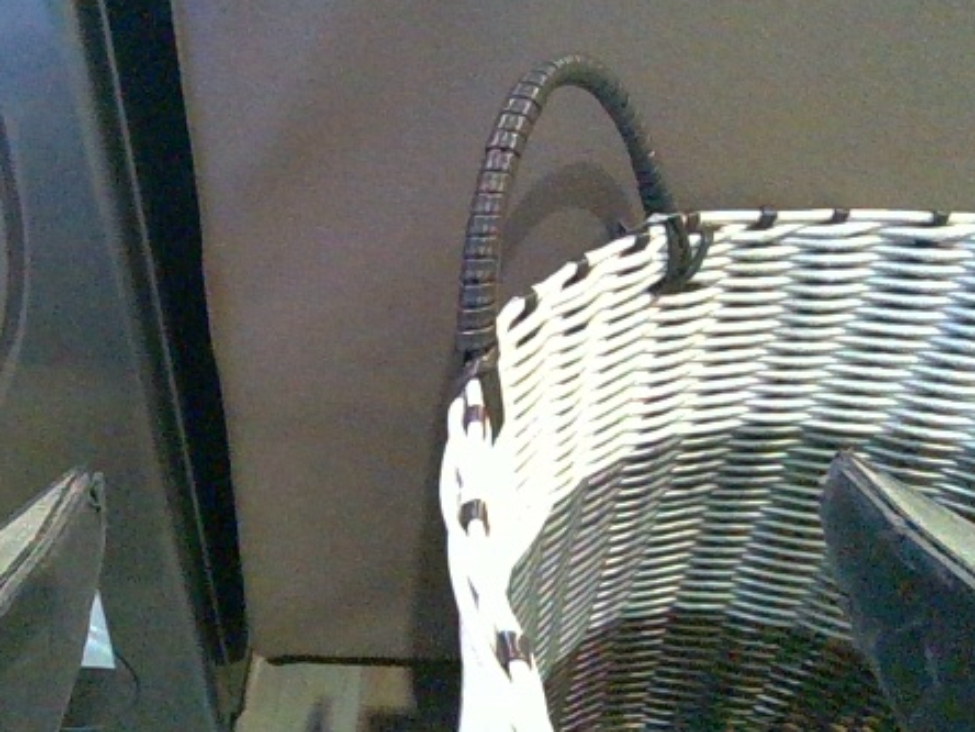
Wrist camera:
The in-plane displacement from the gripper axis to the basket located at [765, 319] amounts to 16.8 centimeters to the right and 13.9 centimeters down.
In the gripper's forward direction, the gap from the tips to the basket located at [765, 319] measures 25.5 centimeters.
